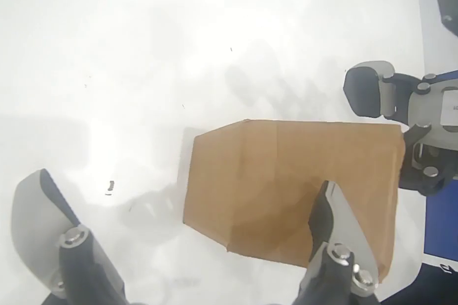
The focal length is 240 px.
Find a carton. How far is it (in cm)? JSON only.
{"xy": [296, 169], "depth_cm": 13.2}
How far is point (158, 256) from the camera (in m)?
0.198
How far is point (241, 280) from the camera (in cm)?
23.5
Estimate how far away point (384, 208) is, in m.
0.125
